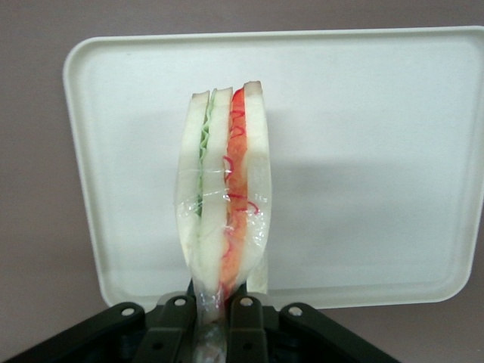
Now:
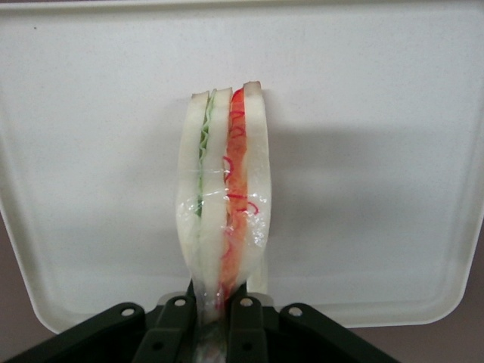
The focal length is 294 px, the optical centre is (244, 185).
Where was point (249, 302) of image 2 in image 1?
on the gripper
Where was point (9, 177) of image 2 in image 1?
[93, 172]
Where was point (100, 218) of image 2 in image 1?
[165, 207]
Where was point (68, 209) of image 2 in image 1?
[138, 200]
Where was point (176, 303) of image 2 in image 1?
on the gripper
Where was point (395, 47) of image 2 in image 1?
[406, 69]
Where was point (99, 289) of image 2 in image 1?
[157, 272]
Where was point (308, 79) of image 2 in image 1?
[339, 93]
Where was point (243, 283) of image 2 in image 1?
on the gripper
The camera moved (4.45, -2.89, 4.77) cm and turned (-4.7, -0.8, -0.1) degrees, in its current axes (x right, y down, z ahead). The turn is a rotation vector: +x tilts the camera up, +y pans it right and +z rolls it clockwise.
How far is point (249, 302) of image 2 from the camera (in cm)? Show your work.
Same point in image 1: it moves with the camera, so can't triangulate
Depth ≈ 11.7 cm
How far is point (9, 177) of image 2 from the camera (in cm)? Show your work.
Same point in image 1: (93, 172)
Lens distortion: small
With the camera's turn undone = (93, 172) rotated by (4.7, 0.8, 0.1) degrees = (97, 148)
Disparity in x = 97 − 9 = 88 px
Pixels from centre = 97 − 244 = -147 px
Depth = (focal length × move right − pixels from centre × move ahead) ÷ disparity = (294 × 4.45 − (-147) × 4.77) ÷ 88 = (1308.3 − (-701.19)) ÷ 88 = 2009.49 ÷ 88 = 22.8 cm
